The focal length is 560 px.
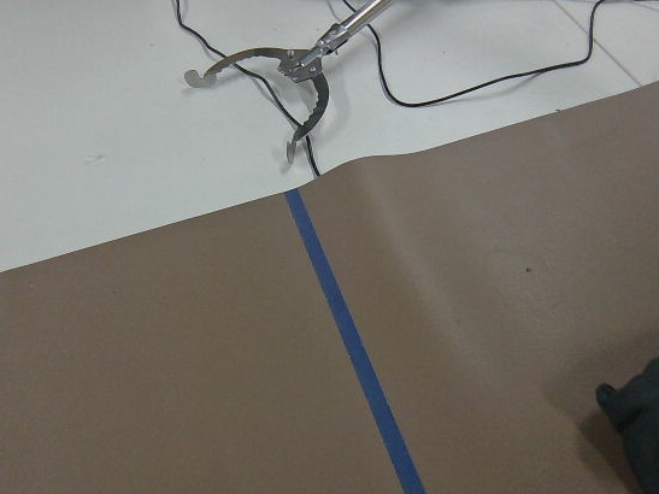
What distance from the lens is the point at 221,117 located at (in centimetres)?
58.7

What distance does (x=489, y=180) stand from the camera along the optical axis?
0.393 meters

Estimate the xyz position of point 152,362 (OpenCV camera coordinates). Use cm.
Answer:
(-10.3, 6.7, 32.4)

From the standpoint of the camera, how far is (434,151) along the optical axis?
1.341 ft

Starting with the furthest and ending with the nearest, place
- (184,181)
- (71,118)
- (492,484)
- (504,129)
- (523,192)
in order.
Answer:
(71,118), (184,181), (504,129), (523,192), (492,484)

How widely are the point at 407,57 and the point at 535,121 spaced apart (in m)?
0.252

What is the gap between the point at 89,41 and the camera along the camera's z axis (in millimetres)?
669

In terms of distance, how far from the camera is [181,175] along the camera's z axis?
542 mm

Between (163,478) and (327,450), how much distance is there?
86 millimetres

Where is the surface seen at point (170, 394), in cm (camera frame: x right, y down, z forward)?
(-8.9, 8.3, 31.3)

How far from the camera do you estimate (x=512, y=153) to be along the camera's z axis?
0.406 metres

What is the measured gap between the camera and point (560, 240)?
1.188 ft

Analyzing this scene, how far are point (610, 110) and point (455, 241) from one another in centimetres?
17.5

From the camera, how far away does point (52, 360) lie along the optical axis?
327 millimetres

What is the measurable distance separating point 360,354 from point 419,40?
1.493 feet

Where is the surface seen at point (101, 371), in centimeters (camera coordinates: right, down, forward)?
(-13.2, 7.2, 32.2)

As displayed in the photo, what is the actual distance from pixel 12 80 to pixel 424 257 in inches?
21.11

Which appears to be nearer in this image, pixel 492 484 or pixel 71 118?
pixel 492 484

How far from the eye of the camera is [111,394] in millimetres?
314

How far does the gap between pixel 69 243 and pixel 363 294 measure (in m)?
0.296

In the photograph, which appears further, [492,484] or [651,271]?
[651,271]

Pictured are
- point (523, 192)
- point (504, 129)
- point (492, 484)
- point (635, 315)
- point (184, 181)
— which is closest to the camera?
point (492, 484)

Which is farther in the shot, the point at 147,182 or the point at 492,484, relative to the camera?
the point at 147,182
